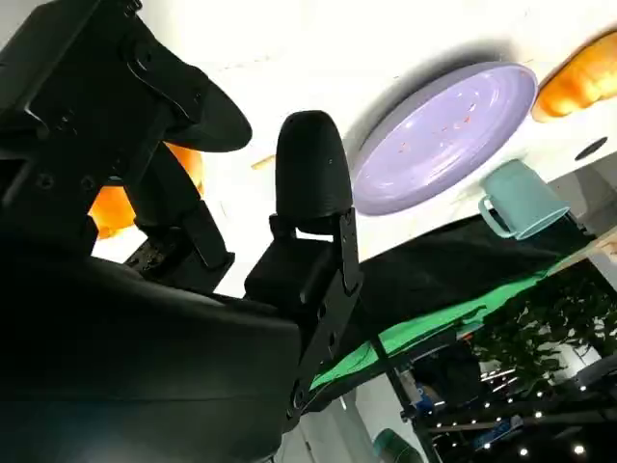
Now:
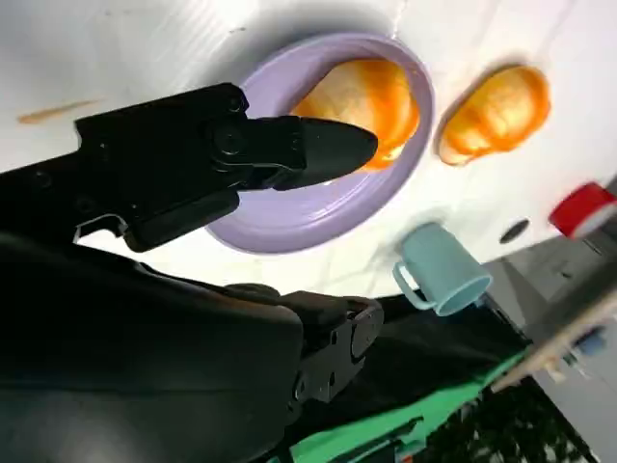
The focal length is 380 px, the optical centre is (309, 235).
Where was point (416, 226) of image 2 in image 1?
[499, 165]
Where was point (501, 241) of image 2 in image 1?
[577, 158]
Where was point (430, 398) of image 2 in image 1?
[494, 291]
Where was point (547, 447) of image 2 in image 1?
[596, 318]
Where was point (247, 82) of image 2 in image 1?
[403, 122]
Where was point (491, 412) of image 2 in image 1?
[542, 290]
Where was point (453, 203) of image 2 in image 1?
[536, 141]
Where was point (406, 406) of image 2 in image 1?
[473, 299]
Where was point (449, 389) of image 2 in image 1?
[511, 283]
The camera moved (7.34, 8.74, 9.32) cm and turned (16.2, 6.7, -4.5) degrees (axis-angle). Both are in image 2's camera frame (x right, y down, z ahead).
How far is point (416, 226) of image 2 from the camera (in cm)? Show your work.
Same point in image 1: (499, 165)
Lens distortion: small
Without the rotation = (499, 165) rotated by (-16.2, -6.7, 4.5) degrees = (446, 287)
Parallax in y = 287 - 226 = 61 px
Pixels from centre = 287 - 235 = 52 px
Depth = (focal length * move down - pixels from centre * move ahead) / parallax = (380 * 8.74 - 52 * 9.32) / 61 = (3321.2 - 484.64) / 61 = 2836.56 / 61 = 46.5 cm
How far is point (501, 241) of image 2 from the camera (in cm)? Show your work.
Same point in image 1: (577, 158)
Lens distortion: small
Without the rotation = (577, 158) rotated by (-16.2, -6.7, 4.5) degrees = (514, 286)
Parallax in y = 286 - 241 = 45 px
Pixels from centre = 286 - 235 = 51 px
Depth = (focal length * move down - pixels from centre * move ahead) / parallax = (380 * 8.74 - 51 * 9.32) / 45 = (3321.2 - 475.32) / 45 = 2845.88 / 45 = 63.2 cm
